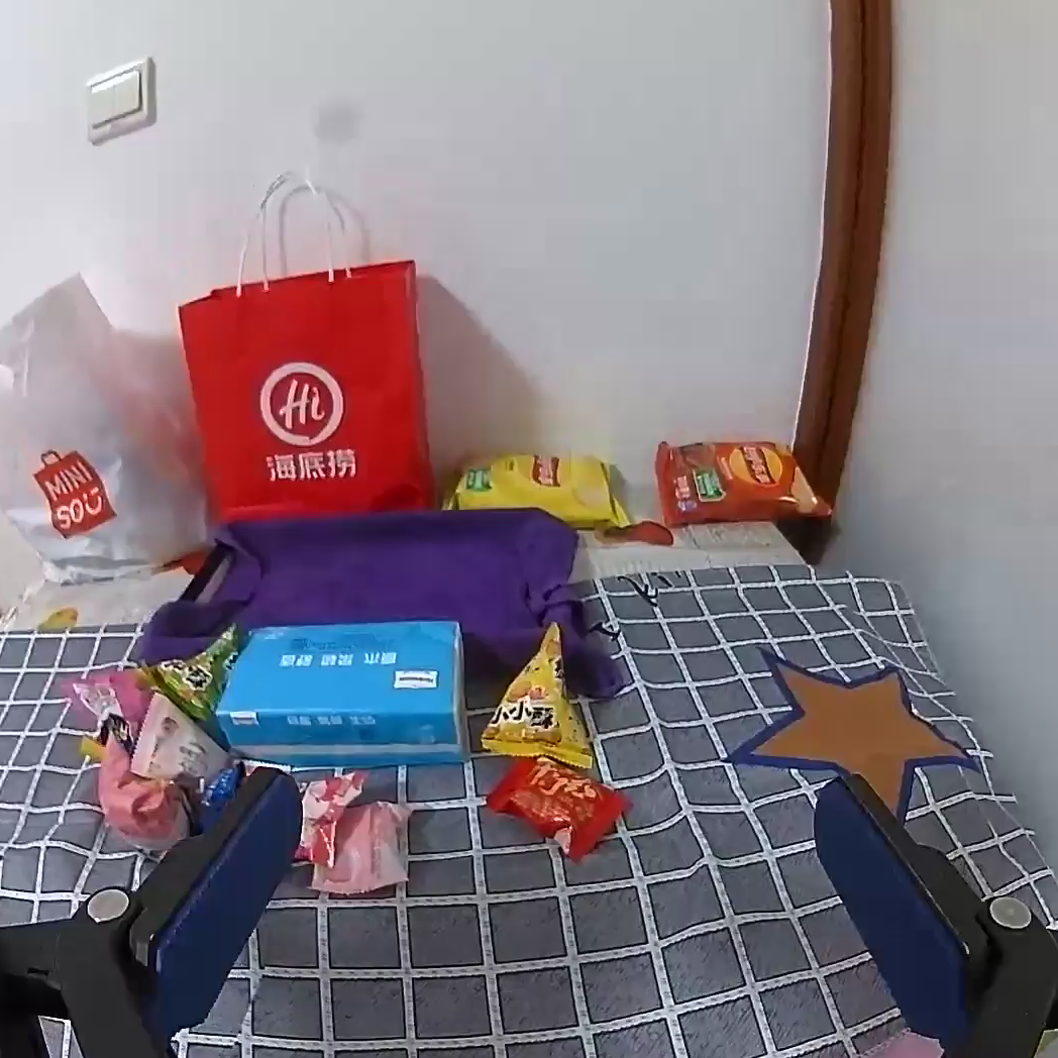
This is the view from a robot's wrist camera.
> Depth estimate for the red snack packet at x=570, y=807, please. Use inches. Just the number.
13.3
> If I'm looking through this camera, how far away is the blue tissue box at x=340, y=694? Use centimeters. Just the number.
35.7
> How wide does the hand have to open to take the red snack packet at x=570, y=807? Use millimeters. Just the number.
41
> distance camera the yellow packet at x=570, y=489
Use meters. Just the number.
0.648
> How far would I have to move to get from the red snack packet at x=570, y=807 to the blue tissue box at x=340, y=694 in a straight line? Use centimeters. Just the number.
15.2
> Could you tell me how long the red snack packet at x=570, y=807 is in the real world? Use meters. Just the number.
0.067
